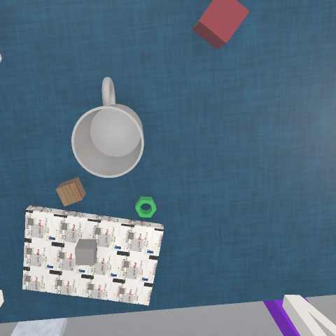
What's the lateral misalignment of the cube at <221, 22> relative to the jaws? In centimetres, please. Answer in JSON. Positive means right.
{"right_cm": 10.2}
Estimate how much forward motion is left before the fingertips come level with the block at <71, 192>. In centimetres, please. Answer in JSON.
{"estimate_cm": 32.5}
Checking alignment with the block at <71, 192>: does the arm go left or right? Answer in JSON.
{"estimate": "left"}
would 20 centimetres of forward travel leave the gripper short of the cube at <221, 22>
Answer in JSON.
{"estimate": true}
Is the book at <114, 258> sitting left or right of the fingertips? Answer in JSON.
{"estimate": "left"}
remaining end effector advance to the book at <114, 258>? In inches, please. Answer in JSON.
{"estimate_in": 13.3}
